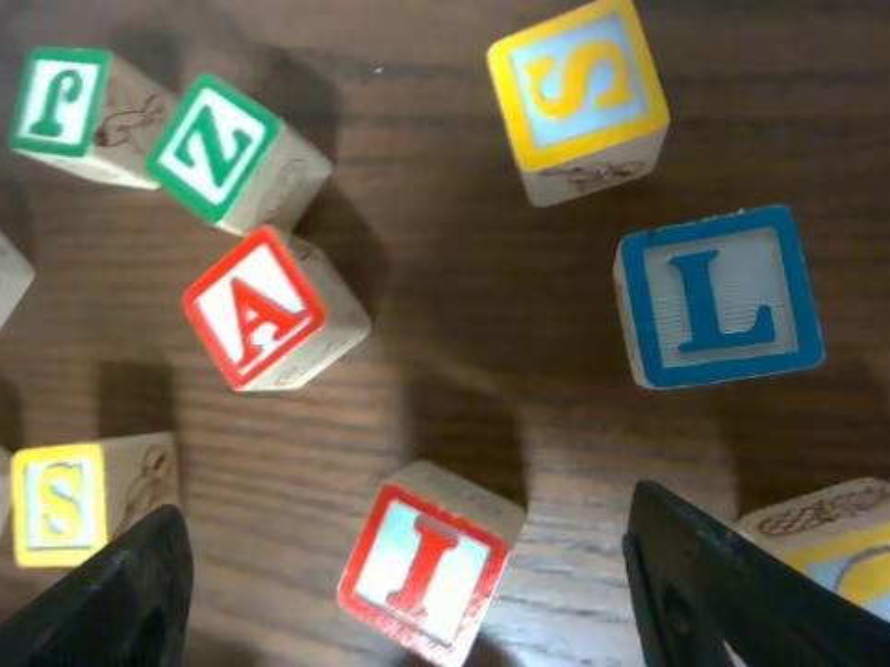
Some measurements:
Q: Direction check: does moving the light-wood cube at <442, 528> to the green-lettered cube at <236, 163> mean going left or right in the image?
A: Left
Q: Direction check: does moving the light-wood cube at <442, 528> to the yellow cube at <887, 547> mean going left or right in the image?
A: Right
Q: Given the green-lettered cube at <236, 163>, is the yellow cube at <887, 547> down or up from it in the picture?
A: Down
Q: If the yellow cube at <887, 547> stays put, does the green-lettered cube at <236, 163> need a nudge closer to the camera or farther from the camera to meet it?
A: Closer
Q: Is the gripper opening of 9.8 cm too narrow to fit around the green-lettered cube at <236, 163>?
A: No
